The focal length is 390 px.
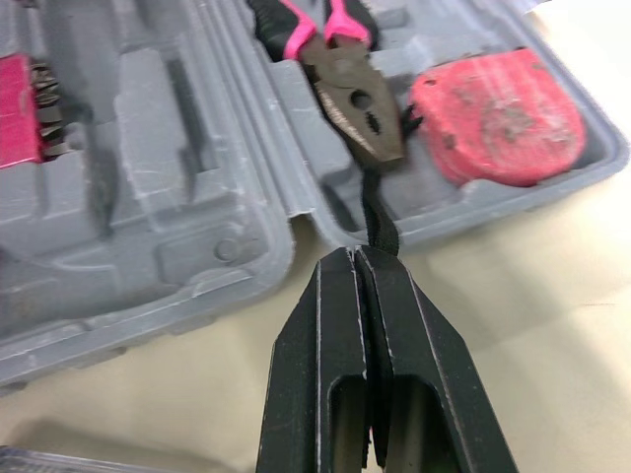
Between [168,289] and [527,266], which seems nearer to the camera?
[168,289]

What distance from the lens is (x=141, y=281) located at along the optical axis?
0.12 metres

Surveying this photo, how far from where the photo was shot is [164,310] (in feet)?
0.33

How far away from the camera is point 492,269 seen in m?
0.14

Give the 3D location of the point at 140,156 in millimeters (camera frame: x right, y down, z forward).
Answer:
(-56, -25, 123)

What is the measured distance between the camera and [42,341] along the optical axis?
0.311ft

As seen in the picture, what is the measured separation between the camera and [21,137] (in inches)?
4.67

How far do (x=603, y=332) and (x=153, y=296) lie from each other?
151 mm

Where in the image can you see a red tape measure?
(503, 112)

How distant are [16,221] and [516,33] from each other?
199 millimetres

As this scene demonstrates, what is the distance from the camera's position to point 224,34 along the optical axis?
5.72 inches

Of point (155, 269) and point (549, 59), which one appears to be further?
point (549, 59)

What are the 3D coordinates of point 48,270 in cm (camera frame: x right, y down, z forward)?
(-8.3, 1.1, 11.8)

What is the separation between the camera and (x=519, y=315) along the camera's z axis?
132mm

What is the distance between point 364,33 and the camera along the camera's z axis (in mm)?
152

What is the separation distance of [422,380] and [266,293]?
2.35 inches

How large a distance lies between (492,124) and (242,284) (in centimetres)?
10.4

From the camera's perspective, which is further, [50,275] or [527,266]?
[527,266]
